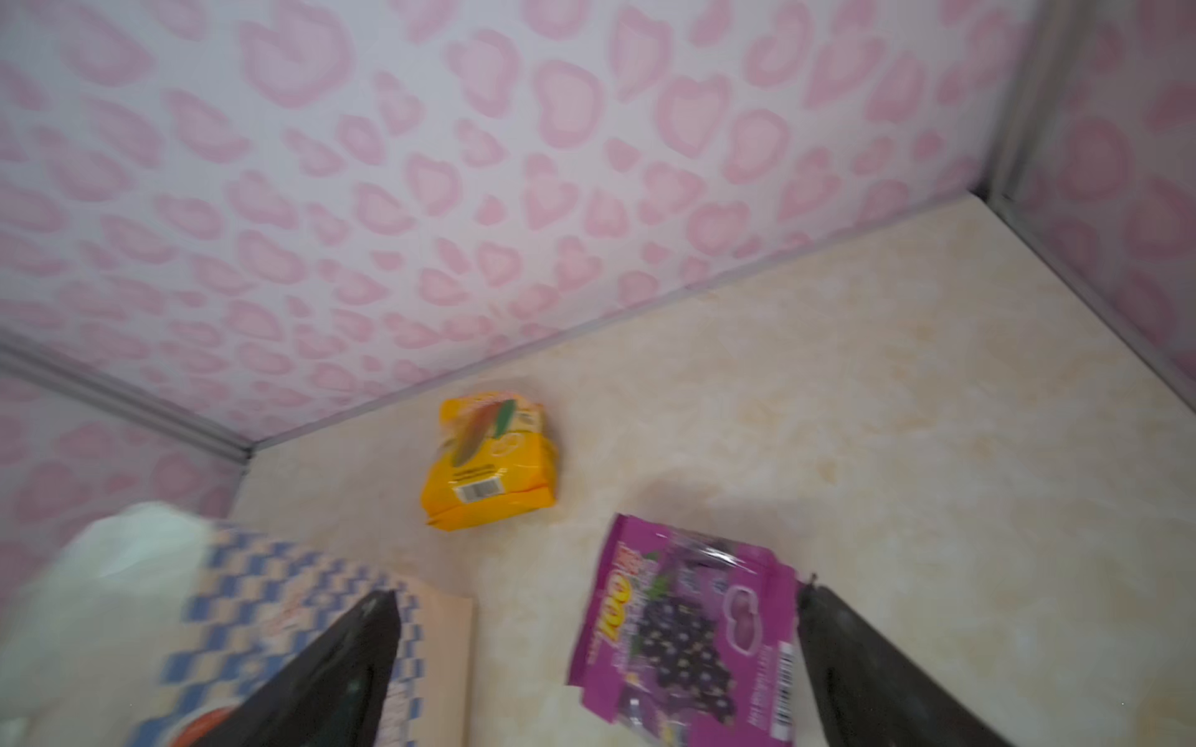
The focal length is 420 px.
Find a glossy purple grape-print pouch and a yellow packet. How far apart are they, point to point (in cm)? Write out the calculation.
Glossy purple grape-print pouch: pixel (683, 652), depth ≈ 28.9 cm
Yellow packet: pixel (492, 475), depth ≈ 42.2 cm
Difference in the image plane ≈ 18.4 cm
Depth difference = 42.2 - 28.9 = 13.3 cm
Distance = √(difference in the image plane² + depth difference²) = √(18.4² + 13.3²) = 22.7 cm
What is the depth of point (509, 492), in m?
0.429
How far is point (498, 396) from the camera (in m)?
0.495
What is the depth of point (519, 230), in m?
0.488
